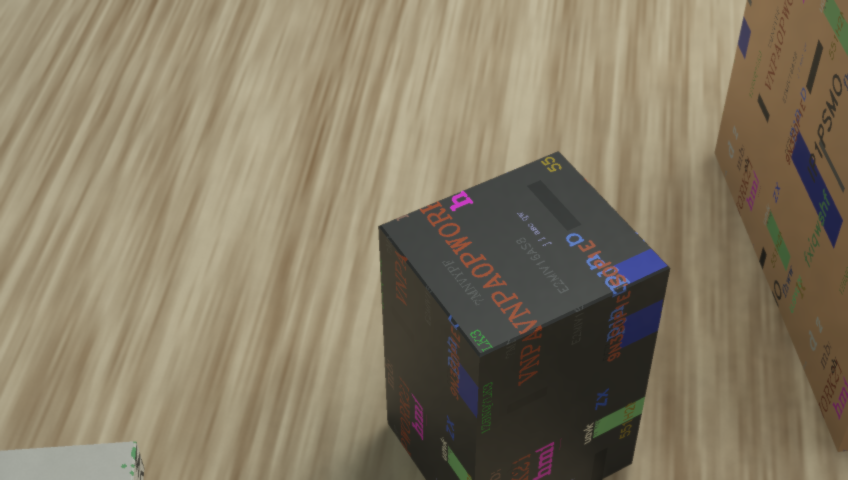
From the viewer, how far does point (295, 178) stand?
63.7 centimetres

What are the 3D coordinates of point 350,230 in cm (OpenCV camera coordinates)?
(-3.4, -0.4, 61.3)

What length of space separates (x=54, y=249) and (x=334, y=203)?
0.13m

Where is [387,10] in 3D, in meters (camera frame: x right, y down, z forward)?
(-0.020, -0.128, 0.728)

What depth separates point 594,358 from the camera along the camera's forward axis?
0.45 m

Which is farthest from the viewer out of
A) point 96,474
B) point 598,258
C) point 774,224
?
point 774,224

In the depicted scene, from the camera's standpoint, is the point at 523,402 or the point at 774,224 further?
the point at 774,224

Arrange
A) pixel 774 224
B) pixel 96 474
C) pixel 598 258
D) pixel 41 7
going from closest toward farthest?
1. pixel 598 258
2. pixel 96 474
3. pixel 774 224
4. pixel 41 7

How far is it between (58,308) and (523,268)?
0.803ft

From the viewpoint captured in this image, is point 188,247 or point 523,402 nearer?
point 523,402

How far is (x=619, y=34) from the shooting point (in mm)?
712

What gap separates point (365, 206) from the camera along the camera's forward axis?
2.045 ft

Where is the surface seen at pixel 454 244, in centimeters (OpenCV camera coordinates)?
(1.0, 0.2, 44.4)

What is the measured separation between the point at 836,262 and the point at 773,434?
7.7cm

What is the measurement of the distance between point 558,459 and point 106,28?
0.38 metres

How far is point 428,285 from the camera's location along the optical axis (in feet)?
1.42

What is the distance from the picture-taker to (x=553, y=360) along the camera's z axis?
0.44 m

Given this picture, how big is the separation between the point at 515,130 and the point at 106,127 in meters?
0.21

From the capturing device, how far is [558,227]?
0.45 m

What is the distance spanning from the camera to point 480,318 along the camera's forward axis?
42.1 centimetres

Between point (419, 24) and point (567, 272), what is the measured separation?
317 mm

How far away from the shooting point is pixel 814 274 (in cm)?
53.1
